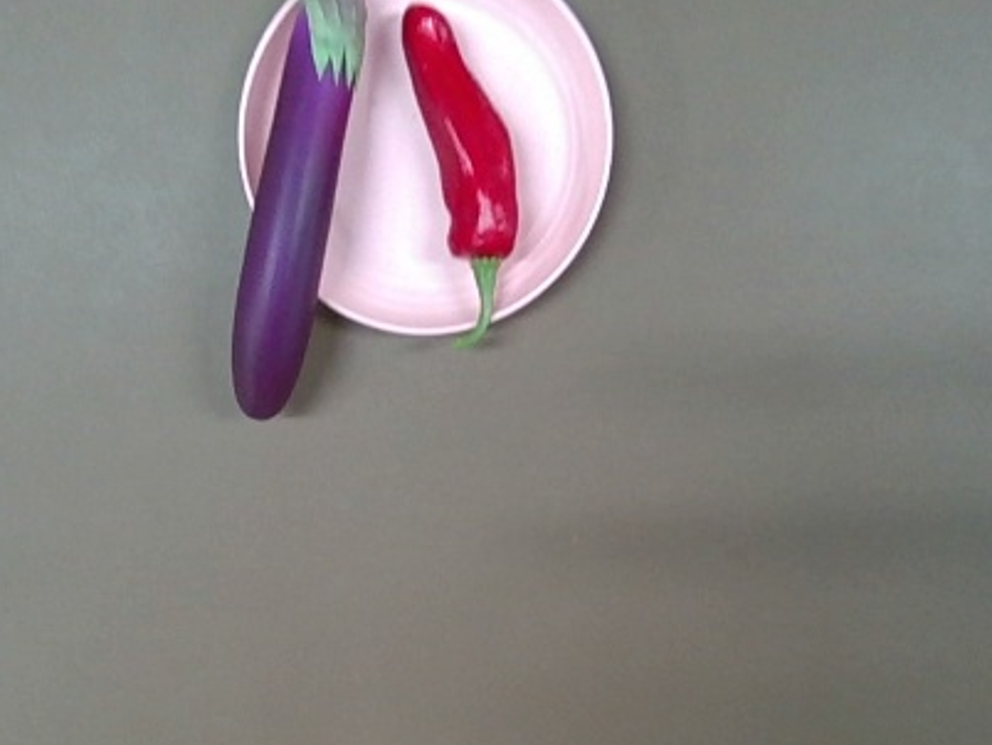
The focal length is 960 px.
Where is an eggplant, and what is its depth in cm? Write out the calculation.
Pixel: (289, 210)
Opposite edges: (263, 163), (336, 177)
Span in the image = √((336 − 263)² + (177 − 163)²) = 74 px
Physical span ≈ 3.7 cm
Distance = focal length × physical span / span in the image = 960 × 3.7 / 74 = 48.0 cm
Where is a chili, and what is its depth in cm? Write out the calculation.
Pixel: (462, 124)
Opposite edges: (439, 12), (496, 280)
Span in the image = √((496 − 439)² + (280 − 12)²) = 274 px
Physical span ≈ 13.8 cm
Distance = focal length × physical span / span in the image = 960 × 13.8 / 274 = 48.4 cm
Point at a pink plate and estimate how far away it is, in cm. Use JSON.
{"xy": [553, 159], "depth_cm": 52.2}
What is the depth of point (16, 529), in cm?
59.2
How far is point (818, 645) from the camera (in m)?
0.593
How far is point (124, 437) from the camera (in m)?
0.575
